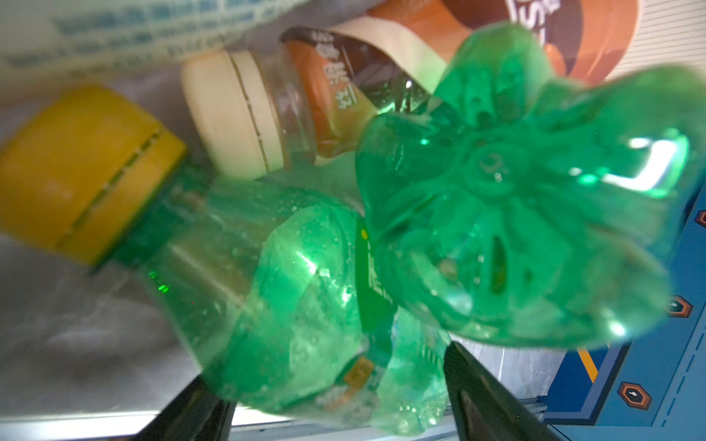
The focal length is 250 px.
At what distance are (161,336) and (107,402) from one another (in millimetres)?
27

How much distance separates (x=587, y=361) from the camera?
0.57 metres

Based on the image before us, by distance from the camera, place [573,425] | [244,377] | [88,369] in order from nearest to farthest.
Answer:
[244,377] < [88,369] < [573,425]

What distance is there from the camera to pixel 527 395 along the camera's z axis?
0.45 m

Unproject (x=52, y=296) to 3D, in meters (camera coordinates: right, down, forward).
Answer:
(-0.087, 0.022, 0.074)

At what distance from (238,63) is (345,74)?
0.096 ft

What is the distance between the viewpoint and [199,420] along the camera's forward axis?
67 mm

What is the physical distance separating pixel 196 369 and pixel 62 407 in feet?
0.13

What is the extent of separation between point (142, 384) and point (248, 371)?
2.57 inches

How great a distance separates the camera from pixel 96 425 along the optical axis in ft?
0.32

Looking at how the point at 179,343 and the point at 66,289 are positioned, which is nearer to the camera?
the point at 66,289

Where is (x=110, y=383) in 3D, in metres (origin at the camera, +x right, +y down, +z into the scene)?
(-0.083, 0.055, 0.088)

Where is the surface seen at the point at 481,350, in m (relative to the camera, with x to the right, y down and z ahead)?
(0.151, 0.138, 0.271)

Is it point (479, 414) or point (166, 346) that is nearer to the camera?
point (479, 414)

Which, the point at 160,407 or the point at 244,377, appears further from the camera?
the point at 160,407

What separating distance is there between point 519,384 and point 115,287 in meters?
0.54

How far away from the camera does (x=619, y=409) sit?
52.8cm

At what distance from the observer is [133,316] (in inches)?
3.39

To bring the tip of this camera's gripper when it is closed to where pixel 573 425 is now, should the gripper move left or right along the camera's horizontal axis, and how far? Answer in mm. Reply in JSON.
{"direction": "right", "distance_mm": 523}

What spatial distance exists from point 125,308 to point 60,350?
1.9cm

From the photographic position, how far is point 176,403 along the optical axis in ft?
0.21

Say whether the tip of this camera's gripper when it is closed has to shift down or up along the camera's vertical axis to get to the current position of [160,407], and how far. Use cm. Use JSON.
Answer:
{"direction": "down", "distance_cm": 2.1}

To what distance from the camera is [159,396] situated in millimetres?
98

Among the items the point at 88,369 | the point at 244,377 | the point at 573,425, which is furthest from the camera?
the point at 573,425

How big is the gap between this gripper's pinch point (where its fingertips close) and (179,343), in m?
0.06

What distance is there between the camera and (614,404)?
1.749ft

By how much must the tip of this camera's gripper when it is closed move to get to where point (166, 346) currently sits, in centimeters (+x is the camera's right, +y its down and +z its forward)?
(-6.7, -0.5, 0.1)
